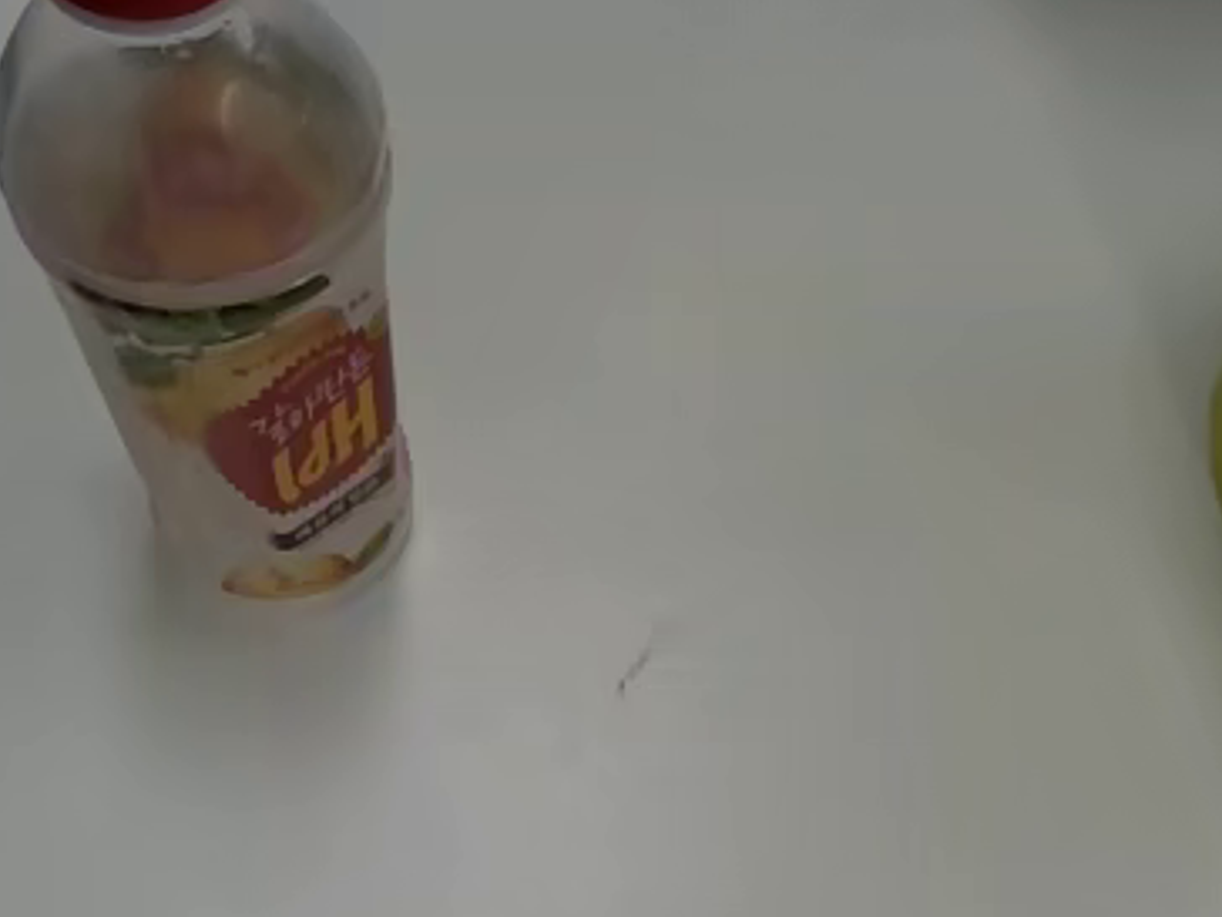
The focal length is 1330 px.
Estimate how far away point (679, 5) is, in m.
0.441
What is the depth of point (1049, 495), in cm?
38.9
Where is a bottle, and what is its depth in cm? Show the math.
Position in the image: (206, 199)
Edge pixels: (27, 246), (377, 81)
Apparent size = sqrt((377 - 27)^2 + (246 - 81)^2) = 387 px
Actual size: about 6.4 cm
Distance = focal length * actual size / apparent size = 1330 * 6.4 / 387 = 22.0 cm
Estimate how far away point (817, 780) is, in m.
0.348
